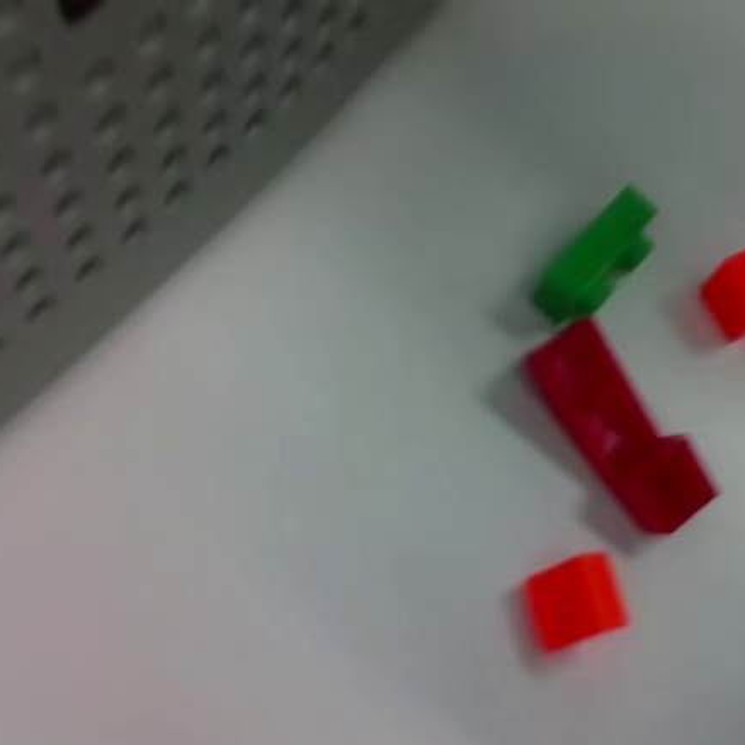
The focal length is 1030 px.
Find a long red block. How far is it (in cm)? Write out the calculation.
Location: (654, 472)
Opposite edges: (551, 339), (689, 516)
Span in pixels = sqrt((689 - 551)**2 + (516 - 339)**2) = 224 px
Actual span ~ 4.8 cm
Depth = focal length * actual span / span in pixels = 1030 * 4.8 / 224 = 22.1 cm
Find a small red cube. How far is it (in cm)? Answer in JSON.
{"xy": [744, 293], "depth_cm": 23.7}
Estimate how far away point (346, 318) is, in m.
0.224
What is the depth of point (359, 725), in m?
0.197
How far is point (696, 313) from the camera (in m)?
0.246
